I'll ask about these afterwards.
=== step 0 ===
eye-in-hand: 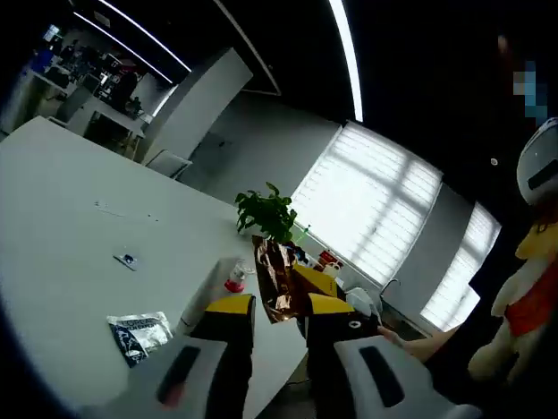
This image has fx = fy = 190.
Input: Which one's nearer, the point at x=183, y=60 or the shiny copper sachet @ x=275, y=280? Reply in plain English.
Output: Of the point at x=183, y=60 and the shiny copper sachet @ x=275, y=280, the lower depth value goes to the shiny copper sachet @ x=275, y=280.
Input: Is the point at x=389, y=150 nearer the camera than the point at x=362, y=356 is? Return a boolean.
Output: False
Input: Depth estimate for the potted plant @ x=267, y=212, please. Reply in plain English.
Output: The distance from the camera to the potted plant @ x=267, y=212 is 3.3 ft.
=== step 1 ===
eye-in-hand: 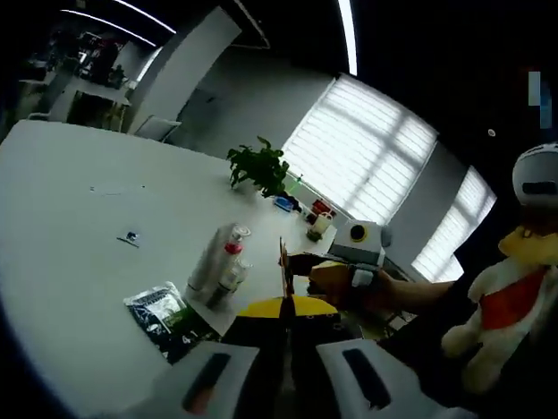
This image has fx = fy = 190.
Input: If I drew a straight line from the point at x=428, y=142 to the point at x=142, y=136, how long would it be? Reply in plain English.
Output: The estimated distance from the point at x=142, y=136 to the point at x=428, y=142 is 10.3 ft.
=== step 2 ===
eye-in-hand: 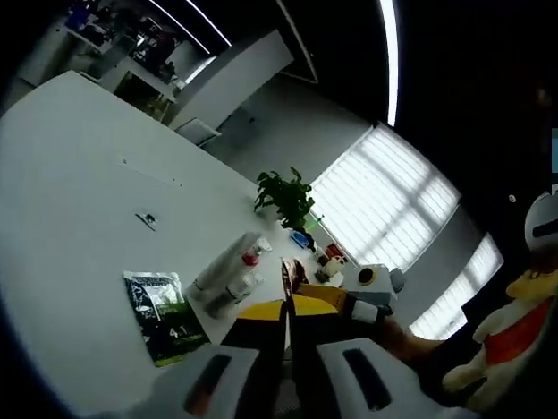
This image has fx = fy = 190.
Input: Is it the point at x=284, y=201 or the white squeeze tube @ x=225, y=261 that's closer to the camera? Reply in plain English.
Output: Looking at the point at x=284, y=201 and the white squeeze tube @ x=225, y=261, the camera sits closer to the white squeeze tube @ x=225, y=261.
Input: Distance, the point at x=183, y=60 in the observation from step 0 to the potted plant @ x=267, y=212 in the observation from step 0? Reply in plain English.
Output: A string stretched from the point at x=183, y=60 in the observation from step 0 to the potted plant @ x=267, y=212 in the observation from step 0 would measure 17.1 ft.
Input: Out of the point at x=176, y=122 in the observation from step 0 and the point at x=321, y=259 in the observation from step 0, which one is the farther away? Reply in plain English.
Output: Measured from the camera, the farther of the point at x=176, y=122 in the observation from step 0 and the point at x=321, y=259 in the observation from step 0 is the point at x=176, y=122 in the observation from step 0.
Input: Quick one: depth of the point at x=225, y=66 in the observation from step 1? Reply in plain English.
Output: The camera is separated from the point at x=225, y=66 in the observation from step 1 by 9.3 ft.
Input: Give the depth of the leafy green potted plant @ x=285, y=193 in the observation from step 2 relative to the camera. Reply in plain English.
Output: Relative to the camera, the leafy green potted plant @ x=285, y=193 in the observation from step 2 sits at a depth of 3.4 ft.
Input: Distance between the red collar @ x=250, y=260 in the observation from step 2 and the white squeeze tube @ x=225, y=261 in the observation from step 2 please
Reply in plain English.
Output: The vector from the red collar @ x=250, y=260 in the observation from step 2 to the white squeeze tube @ x=225, y=261 in the observation from step 2 has a length of 0.2 ft.
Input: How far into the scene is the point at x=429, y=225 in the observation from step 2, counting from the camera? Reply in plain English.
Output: The point at x=429, y=225 in the observation from step 2 has a depth from the camera of 6.3 ft.
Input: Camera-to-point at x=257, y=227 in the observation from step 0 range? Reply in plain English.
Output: The scene depth at the point at x=257, y=227 in the observation from step 0 is 3.5 ft.
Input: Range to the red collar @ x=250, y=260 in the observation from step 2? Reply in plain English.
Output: Along the camera's viewing axis, the red collar @ x=250, y=260 in the observation from step 2 is 1.1 ft out.
